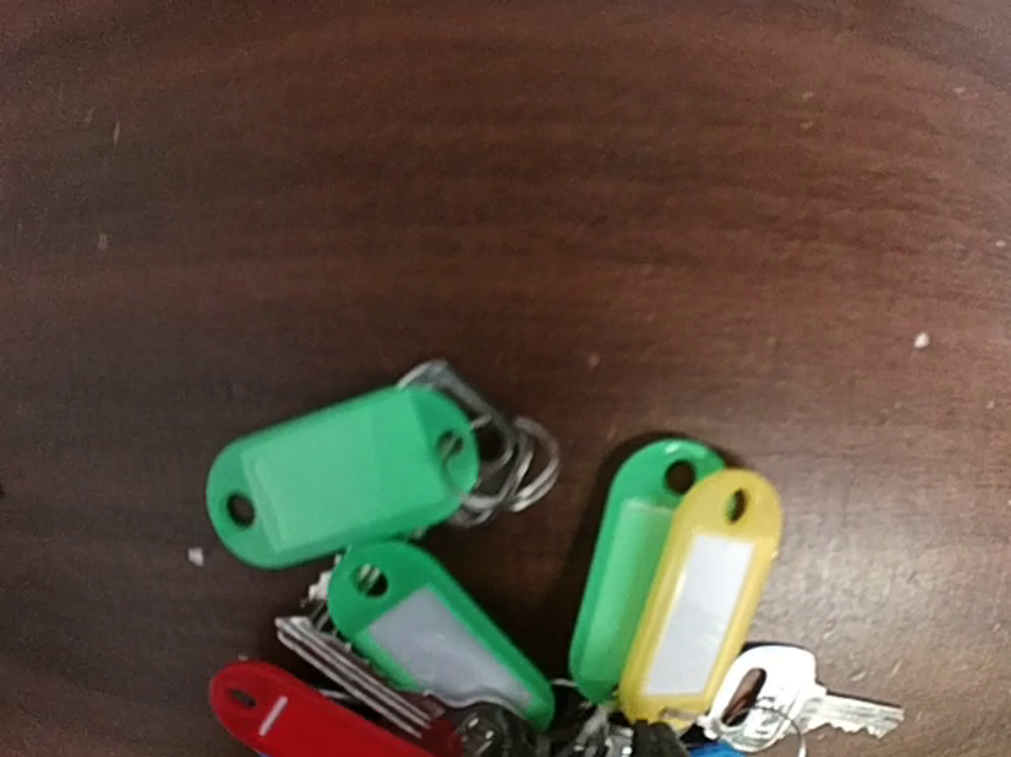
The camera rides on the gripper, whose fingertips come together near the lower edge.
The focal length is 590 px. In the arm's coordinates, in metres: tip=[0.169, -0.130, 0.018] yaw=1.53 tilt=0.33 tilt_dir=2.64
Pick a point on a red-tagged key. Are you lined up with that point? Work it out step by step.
Red-tagged key: pixel (277, 715)
Spot straight below the gripper: (576, 709)
Error right in the picture ≈ -0.054 m
Error up in the picture ≈ 0.006 m
Picture right, in the arm's axes = (cos(yaw), sin(yaw)) = (cos(1.53), sin(1.53)) = (0.041, 0.999)
Picture up, in the arm's axes = (-sin(yaw), cos(yaw)) = (-0.999, 0.041)
Move = error right × picture right + error up × picture up = -0.054 × (0.041, 0.999) + 0.006 × (-0.999, 0.041) = (-0.008, -0.054) m
Goal = tip + move = (0.169, -0.130) + (-0.008, -0.054) = (0.161, -0.184) m
Length of the move = √((-0.008)² + (-0.054)²) = 0.055 m
Lined up (within 0.02 m)? 0.055 ≥ 0.02, so no
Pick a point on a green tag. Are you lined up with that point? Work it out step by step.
Green tag: pixel (659, 475)
Spot straight below the gripper: (576, 709)
Error right in the picture ≈ 0.013 m
Error up in the picture ≈ 0.046 m
Picture right, in the arm's axes = (cos(yaw), sin(yaw)) = (cos(1.53), sin(1.53)) = (0.041, 0.999)
Picture up, in the arm's axes = (-sin(yaw), cos(yaw)) = (-0.999, 0.041)
Move = error right × picture right + error up × picture up = 0.013 × (0.041, 0.999) + 0.046 × (-0.999, 0.041) = (-0.045, 0.015) m
Goal = tip + move = (0.169, -0.130) + (-0.045, 0.015) = (0.124, -0.115) m
Length of the move = √((-0.045)² + 0.015²) = 0.047 m
Lined up (within 0.02 m)? 0.047 ≥ 0.02, so no
